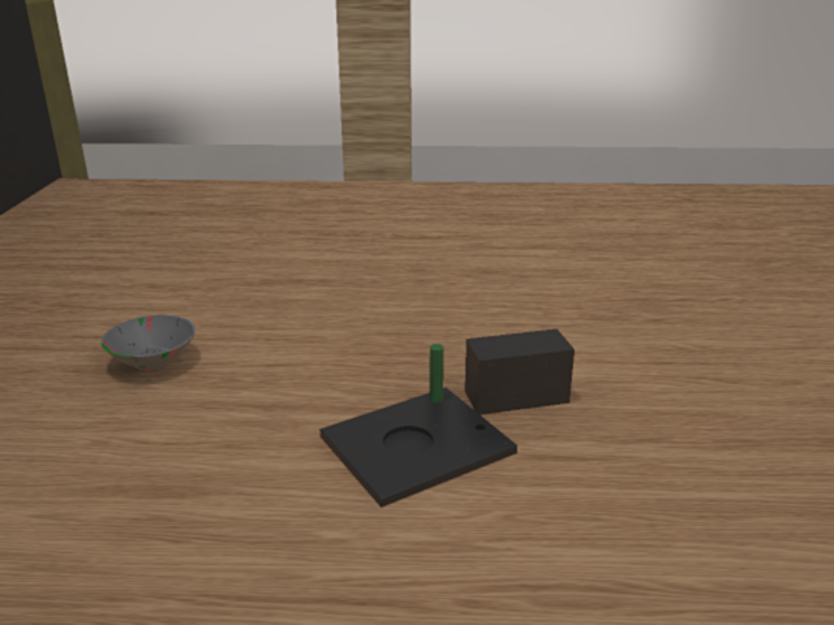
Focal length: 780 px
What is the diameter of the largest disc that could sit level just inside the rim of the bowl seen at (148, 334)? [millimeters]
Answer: 83 mm
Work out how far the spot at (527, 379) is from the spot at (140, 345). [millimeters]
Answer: 391 mm
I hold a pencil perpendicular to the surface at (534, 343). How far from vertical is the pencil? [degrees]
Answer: 0°
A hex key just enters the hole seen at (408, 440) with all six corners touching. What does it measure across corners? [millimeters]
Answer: 42 mm
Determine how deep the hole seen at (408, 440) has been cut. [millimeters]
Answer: 5 mm
